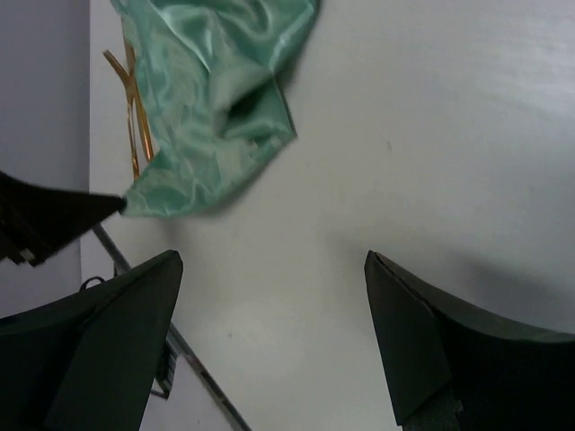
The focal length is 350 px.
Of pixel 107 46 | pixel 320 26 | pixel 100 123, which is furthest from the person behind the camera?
pixel 100 123

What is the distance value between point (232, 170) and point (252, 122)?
0.163ft

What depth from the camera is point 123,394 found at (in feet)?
0.321

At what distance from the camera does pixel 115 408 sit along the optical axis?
0.093 m

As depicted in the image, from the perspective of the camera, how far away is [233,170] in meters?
0.308

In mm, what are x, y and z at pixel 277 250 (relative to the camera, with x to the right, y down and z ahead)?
(-9, 25, 310)

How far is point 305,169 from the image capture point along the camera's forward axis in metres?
0.271

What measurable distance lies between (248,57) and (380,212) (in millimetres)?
146

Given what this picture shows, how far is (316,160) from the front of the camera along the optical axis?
10.31 inches

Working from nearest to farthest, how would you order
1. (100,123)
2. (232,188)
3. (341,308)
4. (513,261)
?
(513,261) < (341,308) < (232,188) < (100,123)

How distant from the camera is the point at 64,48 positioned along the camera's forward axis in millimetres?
597

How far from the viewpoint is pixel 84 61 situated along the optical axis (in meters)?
0.620

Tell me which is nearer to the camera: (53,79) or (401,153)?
(401,153)

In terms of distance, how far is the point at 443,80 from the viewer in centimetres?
18.8

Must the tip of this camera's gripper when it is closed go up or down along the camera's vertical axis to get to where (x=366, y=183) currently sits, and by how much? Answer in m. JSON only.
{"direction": "up", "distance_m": 0.041}

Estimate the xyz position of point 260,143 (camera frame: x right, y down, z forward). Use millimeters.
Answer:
(-23, -64, 289)

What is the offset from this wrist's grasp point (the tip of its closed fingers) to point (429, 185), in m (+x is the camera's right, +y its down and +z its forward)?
(0.088, -0.037, 0.055)

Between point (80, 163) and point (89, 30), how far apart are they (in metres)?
0.245

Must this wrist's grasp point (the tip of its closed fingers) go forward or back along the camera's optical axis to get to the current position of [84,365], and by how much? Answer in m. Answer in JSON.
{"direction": "back", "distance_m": 0.071}

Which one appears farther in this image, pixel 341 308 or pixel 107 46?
pixel 107 46

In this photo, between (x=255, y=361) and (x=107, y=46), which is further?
(x=107, y=46)

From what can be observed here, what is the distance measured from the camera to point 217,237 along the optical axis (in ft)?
1.232

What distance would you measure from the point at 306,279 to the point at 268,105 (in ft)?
0.467

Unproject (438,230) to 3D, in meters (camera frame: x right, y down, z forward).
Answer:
(0.088, 0.005, 0.203)

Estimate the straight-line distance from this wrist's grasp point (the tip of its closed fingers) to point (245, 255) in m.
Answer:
0.199

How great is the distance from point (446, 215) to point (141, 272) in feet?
0.535

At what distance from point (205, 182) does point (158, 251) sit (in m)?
0.212
